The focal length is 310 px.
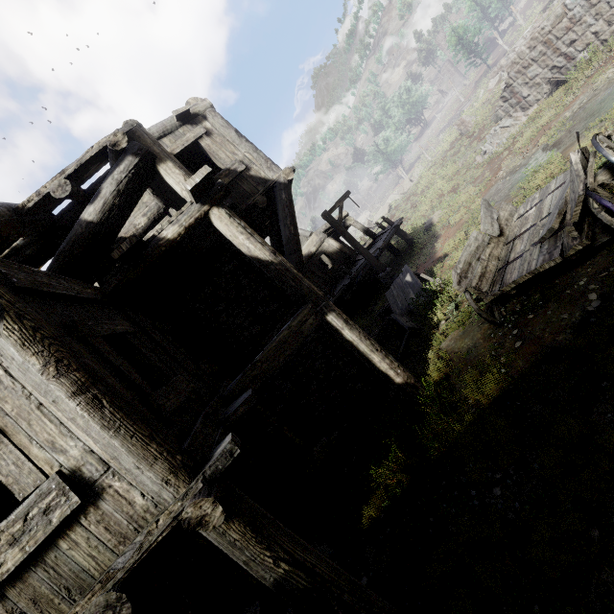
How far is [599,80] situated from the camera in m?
10.3

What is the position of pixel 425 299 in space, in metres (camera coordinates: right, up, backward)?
(3.40, 0.21, -8.81)

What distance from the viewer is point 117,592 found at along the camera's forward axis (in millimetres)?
2451

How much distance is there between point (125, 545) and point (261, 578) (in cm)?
122

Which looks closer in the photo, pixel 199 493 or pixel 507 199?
pixel 199 493

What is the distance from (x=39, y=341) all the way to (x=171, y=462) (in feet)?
5.15

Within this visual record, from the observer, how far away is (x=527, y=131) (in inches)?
524

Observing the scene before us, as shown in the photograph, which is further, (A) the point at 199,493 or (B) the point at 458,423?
(B) the point at 458,423

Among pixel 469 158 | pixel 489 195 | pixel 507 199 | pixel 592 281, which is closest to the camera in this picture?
pixel 592 281

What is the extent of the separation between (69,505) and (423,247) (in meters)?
16.2

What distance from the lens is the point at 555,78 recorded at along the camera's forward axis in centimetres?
1341

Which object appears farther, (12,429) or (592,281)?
(592,281)

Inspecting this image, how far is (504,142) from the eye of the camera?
1553 cm

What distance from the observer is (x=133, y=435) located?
269 centimetres

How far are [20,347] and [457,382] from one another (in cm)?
589

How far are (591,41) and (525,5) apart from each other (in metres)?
67.1

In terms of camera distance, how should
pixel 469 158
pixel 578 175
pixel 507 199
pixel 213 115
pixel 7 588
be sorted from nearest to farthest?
pixel 7 588
pixel 578 175
pixel 213 115
pixel 507 199
pixel 469 158

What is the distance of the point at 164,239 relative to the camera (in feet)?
17.0

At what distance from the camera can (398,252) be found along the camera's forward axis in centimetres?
1942

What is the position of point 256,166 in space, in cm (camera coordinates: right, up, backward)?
(-131, 365, -798)

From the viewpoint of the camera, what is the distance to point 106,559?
2.62 m

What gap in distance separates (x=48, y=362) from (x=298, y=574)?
2.86 m

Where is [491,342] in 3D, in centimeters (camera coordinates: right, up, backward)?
(318, -60, -528)
